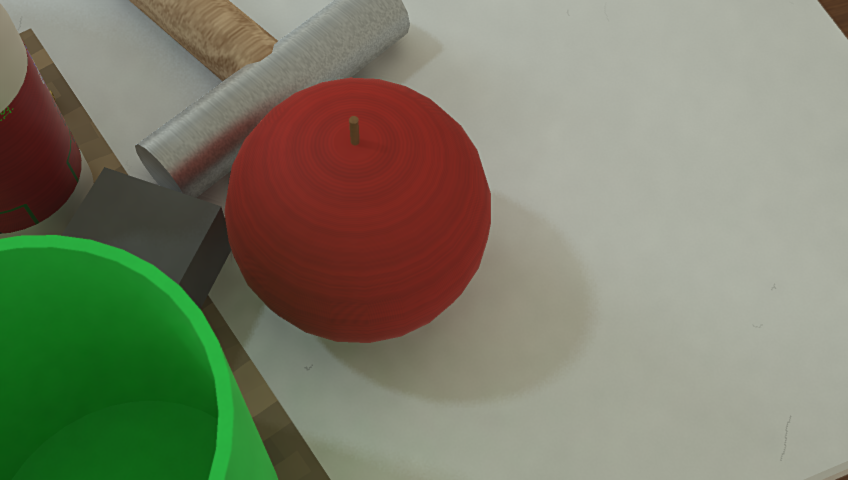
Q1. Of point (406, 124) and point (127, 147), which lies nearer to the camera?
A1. point (406, 124)

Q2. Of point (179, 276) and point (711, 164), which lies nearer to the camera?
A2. point (179, 276)

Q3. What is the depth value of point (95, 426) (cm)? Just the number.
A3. 28.7

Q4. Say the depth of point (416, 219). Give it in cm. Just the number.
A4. 25.2

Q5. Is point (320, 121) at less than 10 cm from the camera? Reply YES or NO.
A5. NO

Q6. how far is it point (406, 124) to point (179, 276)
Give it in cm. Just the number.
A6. 8.7

